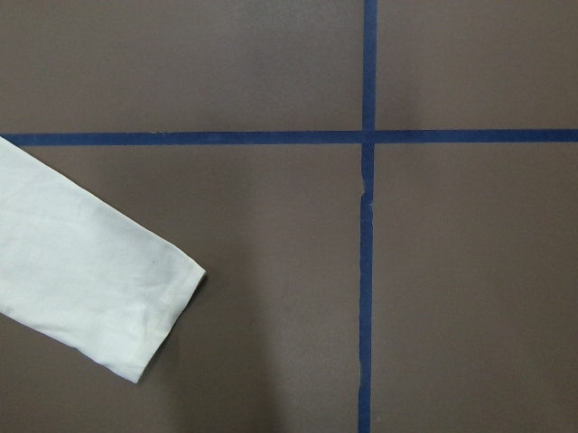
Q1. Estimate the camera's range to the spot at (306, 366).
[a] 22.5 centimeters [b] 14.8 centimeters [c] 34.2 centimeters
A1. c

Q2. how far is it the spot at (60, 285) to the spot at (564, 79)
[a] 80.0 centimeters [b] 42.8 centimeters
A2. b

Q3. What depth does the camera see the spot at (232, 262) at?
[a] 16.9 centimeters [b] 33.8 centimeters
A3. b

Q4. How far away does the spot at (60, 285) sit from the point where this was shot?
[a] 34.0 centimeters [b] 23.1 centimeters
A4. a

